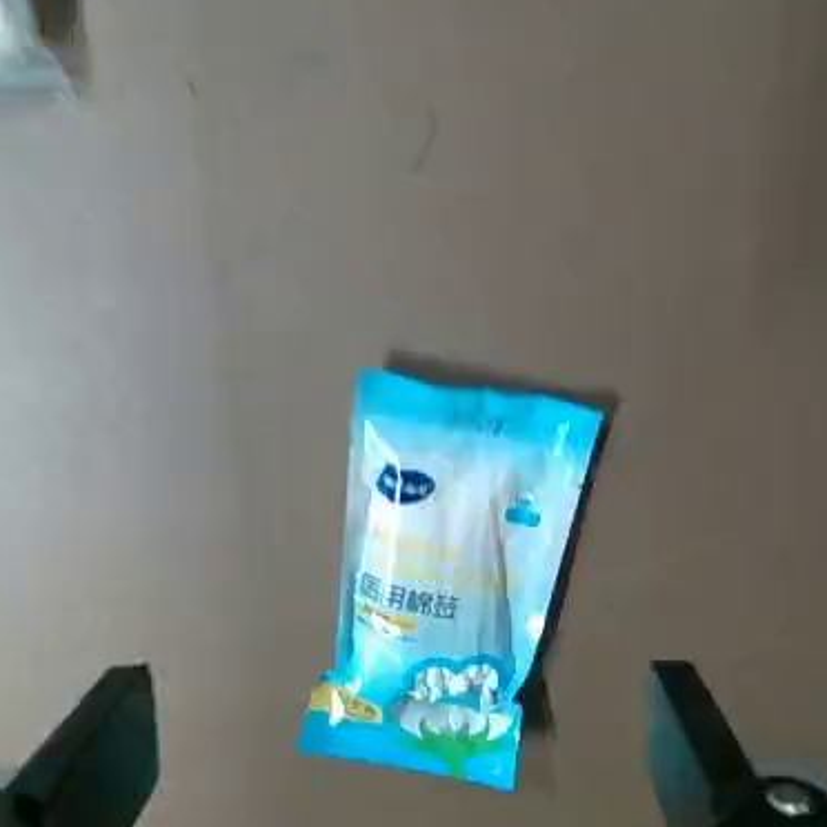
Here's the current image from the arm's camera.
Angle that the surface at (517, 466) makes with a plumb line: 87°
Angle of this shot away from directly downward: 21°
